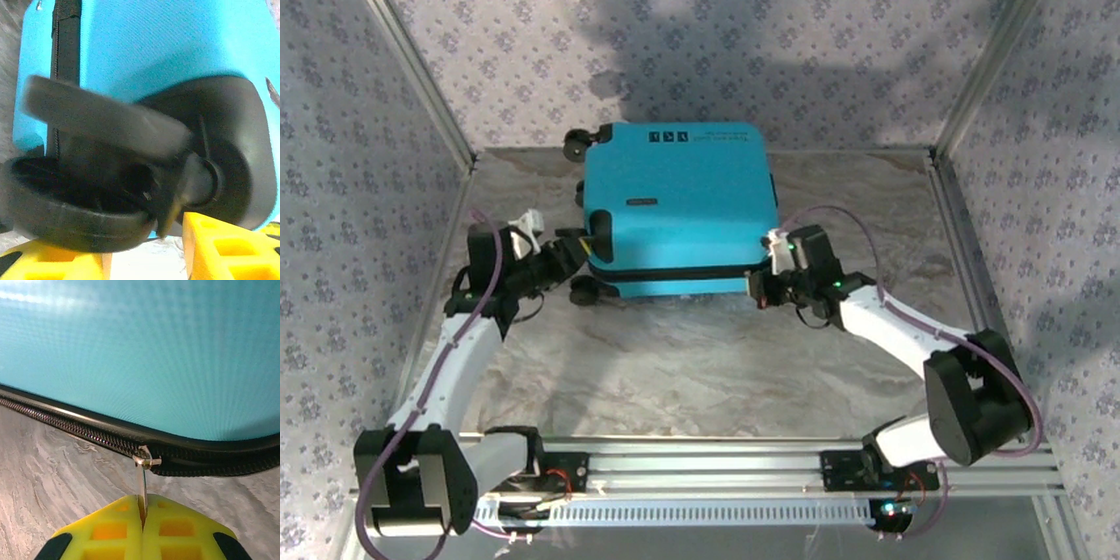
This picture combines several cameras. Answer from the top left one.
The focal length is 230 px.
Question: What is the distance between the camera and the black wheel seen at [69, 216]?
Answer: 6.0 cm.

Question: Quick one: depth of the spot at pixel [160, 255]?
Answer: 35.4 cm.

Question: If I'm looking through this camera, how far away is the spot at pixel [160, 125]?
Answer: 6.8 cm.

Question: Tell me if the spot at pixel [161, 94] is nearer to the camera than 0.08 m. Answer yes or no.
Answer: No.

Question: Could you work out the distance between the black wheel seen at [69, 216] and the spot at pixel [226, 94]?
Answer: 8.7 cm.

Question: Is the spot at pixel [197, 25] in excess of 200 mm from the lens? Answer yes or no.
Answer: No.

